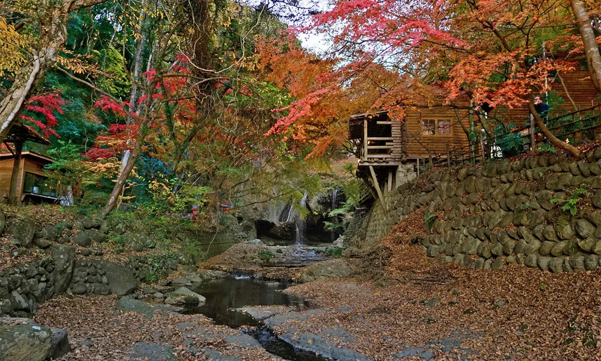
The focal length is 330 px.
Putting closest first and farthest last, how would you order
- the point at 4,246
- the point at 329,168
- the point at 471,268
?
the point at 4,246 < the point at 471,268 < the point at 329,168

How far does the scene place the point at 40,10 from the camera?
6953mm

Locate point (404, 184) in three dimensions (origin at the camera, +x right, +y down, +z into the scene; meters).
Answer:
(5.00, 0.20, 15.87)

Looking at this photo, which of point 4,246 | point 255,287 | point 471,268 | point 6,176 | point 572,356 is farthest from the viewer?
point 6,176

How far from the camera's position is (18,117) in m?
6.67

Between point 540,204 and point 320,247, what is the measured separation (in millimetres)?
19681

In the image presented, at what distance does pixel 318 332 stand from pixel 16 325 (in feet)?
15.7

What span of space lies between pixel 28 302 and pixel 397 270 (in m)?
9.53

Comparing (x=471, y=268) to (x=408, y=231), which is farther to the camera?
(x=408, y=231)

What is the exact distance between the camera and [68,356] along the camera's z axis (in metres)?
4.23

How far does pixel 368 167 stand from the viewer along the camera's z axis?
1816cm

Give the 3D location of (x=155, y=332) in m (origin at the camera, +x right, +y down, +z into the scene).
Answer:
(-2.64, 2.75, 5.98)

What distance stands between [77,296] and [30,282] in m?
1.58

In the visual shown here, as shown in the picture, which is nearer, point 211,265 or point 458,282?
point 458,282

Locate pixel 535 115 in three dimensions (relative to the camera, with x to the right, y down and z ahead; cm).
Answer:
(570, -157, 798)

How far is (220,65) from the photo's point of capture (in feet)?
43.8

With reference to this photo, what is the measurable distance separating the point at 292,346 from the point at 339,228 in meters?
26.8

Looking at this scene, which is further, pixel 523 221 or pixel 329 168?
pixel 329 168

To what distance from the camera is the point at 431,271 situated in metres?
9.88

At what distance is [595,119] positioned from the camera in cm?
951

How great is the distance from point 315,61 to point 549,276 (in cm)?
985

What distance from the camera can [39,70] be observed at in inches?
272

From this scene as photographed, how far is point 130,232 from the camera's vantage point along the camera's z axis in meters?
11.5
